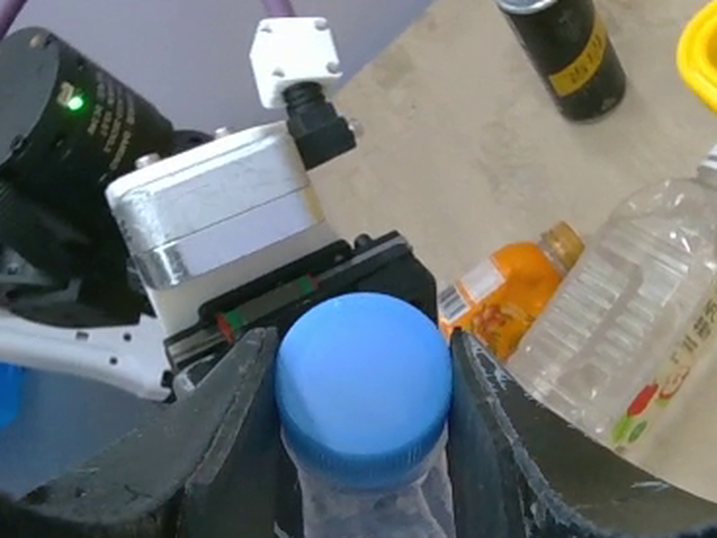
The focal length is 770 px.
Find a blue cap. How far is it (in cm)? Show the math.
Position in the image: (365, 373)
Opposite edges: (363, 295), (363, 488)
Apparent size = 488 − 295 = 193 px
Actual size ≈ 3.3 cm
Distance = focal length × actual size ÷ apparent size = 770 × 3.3 ÷ 193 = 13.2 cm
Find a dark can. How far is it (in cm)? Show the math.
Position in the image: (546, 6)
Opposite edges: (524, 48), (596, 14)
Apparent size = √((596 − 524)² + (48 − 14)²) = 80 px
Actual size ≈ 5.3 cm
Distance = focal length × actual size ÷ apparent size = 770 × 5.3 ÷ 80 = 51.0 cm
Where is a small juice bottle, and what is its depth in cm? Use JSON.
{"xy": [495, 303], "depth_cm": 53.1}
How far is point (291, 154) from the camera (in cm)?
17.7
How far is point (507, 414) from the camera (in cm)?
9.7
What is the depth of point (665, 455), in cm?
48.4
